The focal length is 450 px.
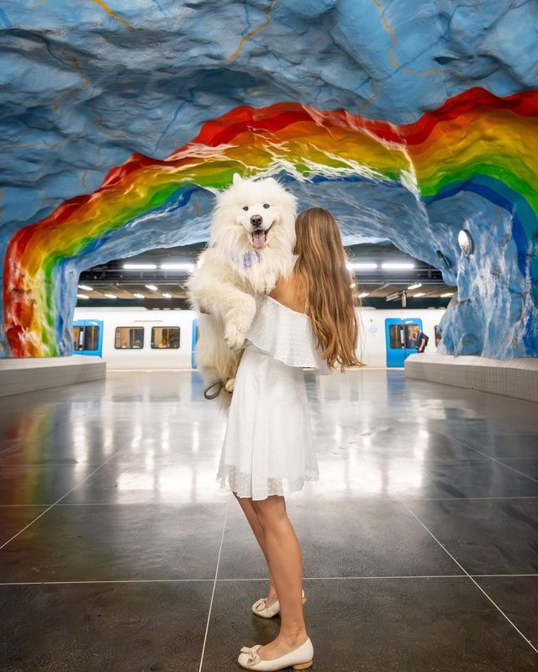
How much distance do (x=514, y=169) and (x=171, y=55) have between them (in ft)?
15.4

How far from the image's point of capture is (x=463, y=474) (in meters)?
3.04

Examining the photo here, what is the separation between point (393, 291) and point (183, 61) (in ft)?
53.4

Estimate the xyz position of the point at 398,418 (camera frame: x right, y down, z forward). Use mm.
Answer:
(1539, 981, 5340)

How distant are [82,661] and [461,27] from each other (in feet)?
17.2

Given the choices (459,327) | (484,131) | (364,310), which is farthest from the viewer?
(364,310)

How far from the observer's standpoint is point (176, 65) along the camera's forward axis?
16.2 feet

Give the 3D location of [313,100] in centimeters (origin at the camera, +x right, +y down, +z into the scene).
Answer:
(57, -298, 570)

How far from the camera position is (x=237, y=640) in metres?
1.38

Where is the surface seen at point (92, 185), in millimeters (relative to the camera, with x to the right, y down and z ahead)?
(-2879, -2455, 7332)

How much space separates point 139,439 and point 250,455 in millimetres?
3173

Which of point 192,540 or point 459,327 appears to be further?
point 459,327

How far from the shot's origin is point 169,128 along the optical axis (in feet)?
20.5

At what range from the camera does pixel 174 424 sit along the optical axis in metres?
5.05

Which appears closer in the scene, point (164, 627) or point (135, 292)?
point (164, 627)

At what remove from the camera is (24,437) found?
4375mm

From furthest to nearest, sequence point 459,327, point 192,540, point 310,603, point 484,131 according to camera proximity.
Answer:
point 459,327, point 484,131, point 192,540, point 310,603

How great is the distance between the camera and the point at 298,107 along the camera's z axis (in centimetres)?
615

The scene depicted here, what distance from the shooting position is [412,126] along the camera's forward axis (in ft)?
18.9

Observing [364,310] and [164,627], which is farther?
[364,310]

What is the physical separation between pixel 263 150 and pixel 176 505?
623 centimetres

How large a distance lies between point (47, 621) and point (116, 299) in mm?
23151

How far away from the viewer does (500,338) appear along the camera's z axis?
8070 millimetres
